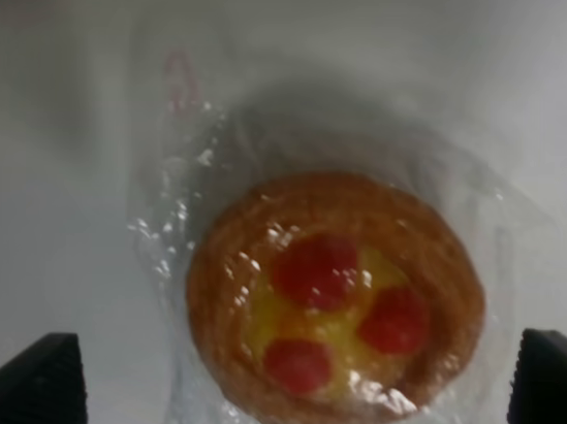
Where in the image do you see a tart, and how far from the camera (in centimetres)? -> (334, 303), 14 cm
